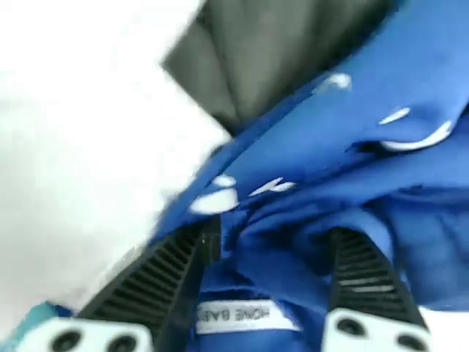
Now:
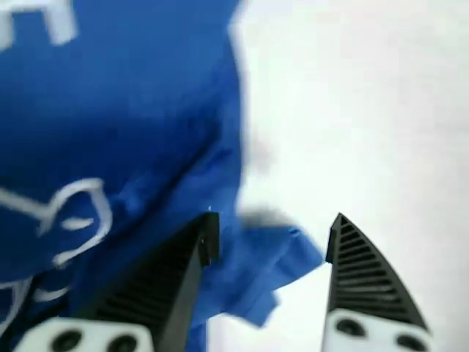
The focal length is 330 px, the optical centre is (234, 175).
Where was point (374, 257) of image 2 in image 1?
on the gripper
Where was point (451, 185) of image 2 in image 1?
out of view
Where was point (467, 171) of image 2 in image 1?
out of view
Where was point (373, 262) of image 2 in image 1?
on the gripper
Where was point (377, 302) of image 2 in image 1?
on the gripper
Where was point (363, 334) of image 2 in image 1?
on the gripper
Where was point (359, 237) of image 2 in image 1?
on the gripper
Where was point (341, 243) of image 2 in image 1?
on the gripper
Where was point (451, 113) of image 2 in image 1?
out of view
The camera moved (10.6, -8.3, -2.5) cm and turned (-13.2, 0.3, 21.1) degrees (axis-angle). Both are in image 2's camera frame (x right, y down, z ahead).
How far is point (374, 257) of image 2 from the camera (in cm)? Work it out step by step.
In image 1: it moves with the camera, so can't triangulate
Estimated depth: about 10.0 cm
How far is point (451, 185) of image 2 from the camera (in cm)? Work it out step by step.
In image 1: out of view, so can't triangulate
Estimated depth: about 15.1 cm
